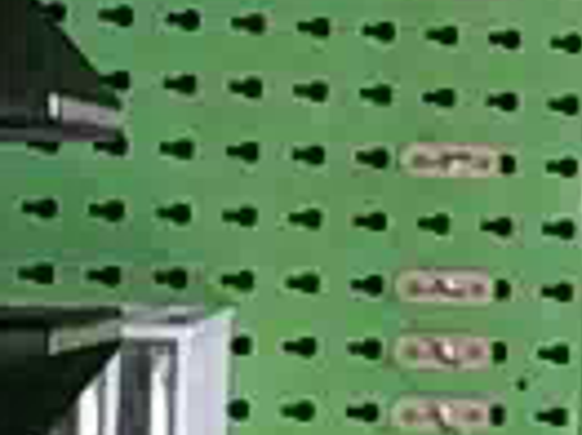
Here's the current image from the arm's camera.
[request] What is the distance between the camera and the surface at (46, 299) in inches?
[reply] 31
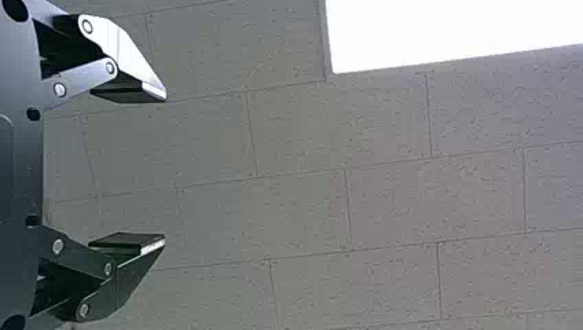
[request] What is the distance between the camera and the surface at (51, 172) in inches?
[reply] 41
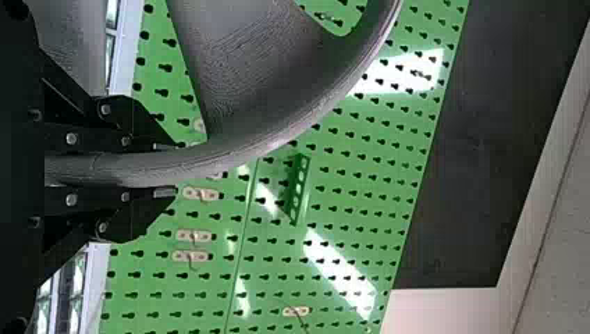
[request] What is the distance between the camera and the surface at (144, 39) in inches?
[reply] 23
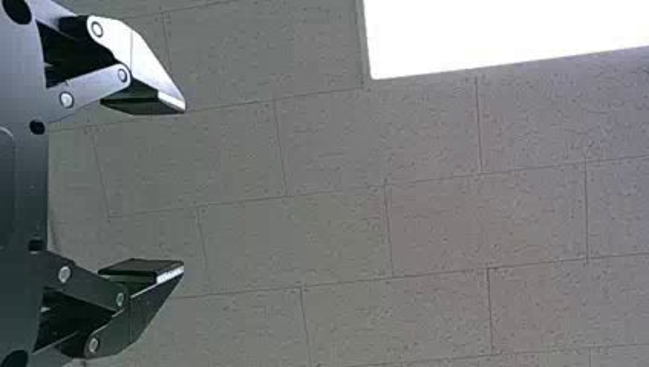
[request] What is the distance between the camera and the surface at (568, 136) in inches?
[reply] 38
